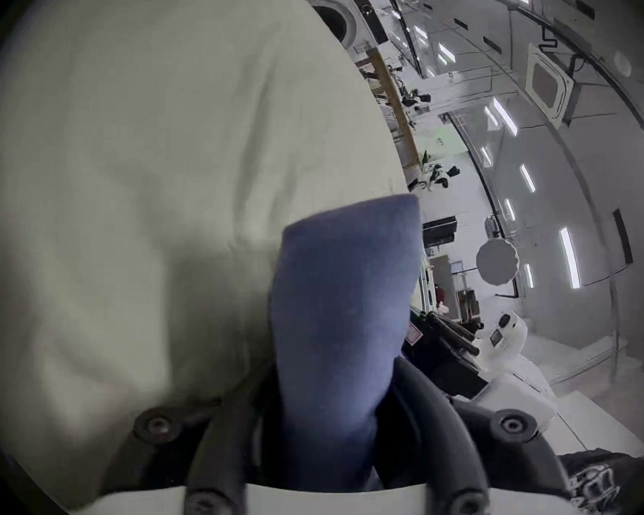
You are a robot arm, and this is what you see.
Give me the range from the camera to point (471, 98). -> 434 cm.
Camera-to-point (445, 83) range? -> 422 cm.
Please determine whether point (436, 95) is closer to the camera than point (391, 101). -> No.
